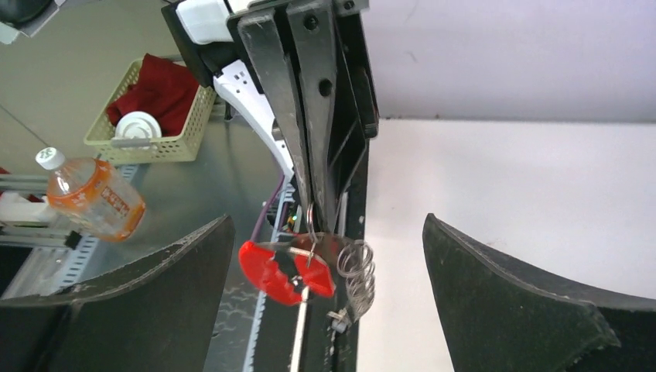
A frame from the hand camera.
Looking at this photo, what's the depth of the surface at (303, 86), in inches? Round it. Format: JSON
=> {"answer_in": 7}
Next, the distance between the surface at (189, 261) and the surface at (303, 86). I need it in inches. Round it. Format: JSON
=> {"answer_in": 4}
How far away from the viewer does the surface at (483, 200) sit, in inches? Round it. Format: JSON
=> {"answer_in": 24}
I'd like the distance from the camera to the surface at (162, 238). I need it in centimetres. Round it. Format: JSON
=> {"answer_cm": 62}
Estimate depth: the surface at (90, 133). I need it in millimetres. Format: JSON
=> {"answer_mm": 671}
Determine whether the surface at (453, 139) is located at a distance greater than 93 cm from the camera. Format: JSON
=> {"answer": false}
